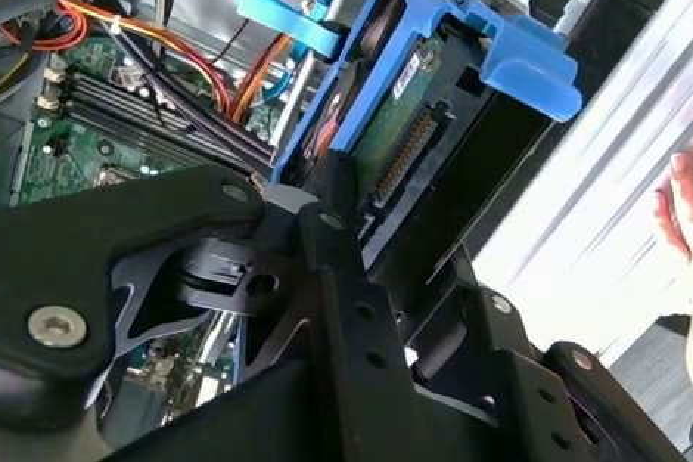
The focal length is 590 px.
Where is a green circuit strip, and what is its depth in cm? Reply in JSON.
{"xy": [376, 146], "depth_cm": 14.1}
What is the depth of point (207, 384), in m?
0.504
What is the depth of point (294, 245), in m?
0.111
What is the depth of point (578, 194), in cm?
43.8
